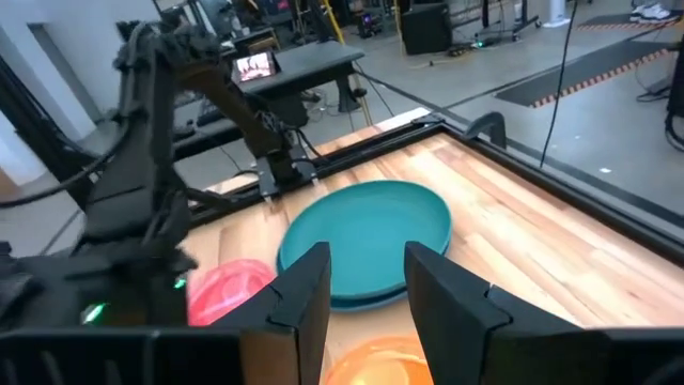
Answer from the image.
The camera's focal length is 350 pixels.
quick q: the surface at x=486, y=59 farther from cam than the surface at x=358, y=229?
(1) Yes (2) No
1
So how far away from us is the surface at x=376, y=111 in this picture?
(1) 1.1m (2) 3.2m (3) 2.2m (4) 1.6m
2
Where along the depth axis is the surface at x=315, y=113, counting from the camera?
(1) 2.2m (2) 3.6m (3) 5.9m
2
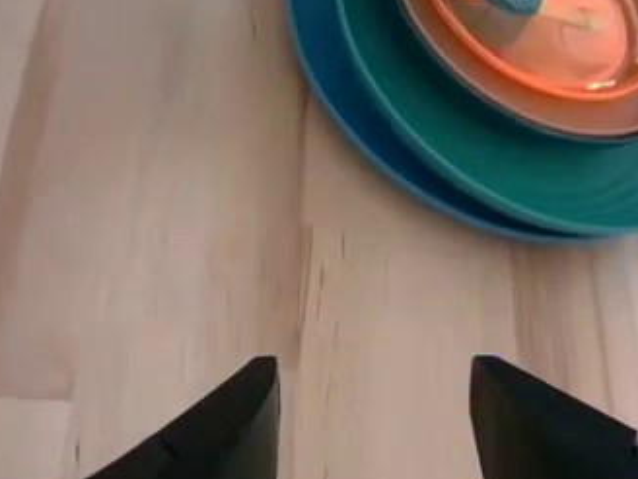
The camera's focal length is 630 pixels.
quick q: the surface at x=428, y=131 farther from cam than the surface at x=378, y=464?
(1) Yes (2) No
1
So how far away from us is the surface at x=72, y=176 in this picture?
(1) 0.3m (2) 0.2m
1
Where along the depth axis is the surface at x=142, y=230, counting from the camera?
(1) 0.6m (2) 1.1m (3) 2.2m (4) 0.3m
4
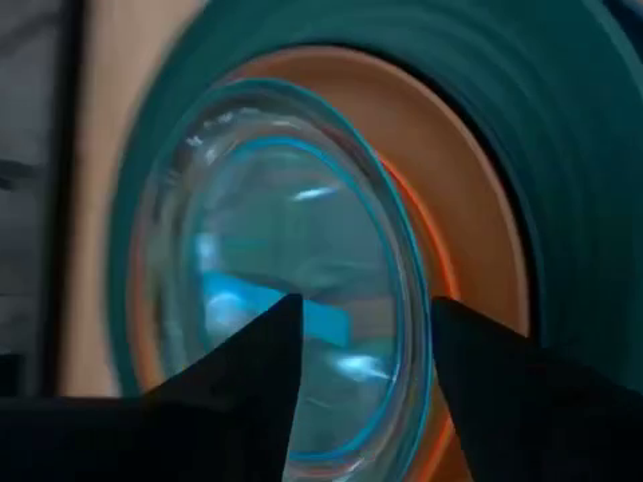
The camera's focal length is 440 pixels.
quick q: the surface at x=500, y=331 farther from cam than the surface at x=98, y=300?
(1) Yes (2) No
2
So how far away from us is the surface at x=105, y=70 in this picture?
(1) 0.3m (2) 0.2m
1
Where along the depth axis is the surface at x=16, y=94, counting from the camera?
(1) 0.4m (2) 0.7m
1
